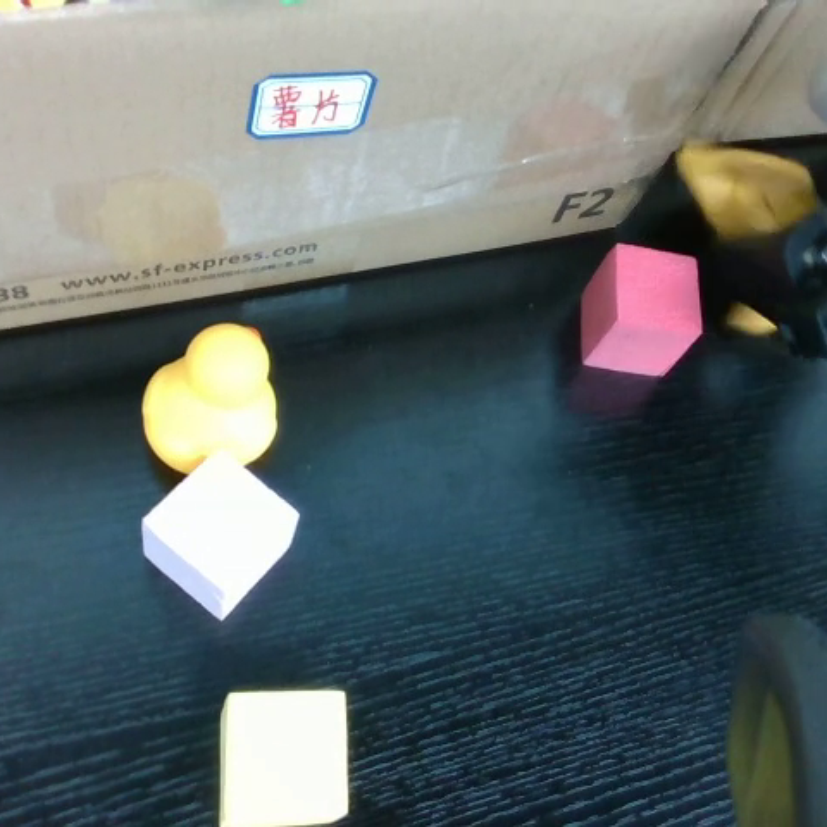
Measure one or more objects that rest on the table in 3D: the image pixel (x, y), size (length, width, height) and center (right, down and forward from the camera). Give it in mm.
white cube: [221, 529], [40, 39, 37], [-66, 45, 354] mm
pink cube: [641, 309], [42, 41, 34], [93, -42, 441] mm

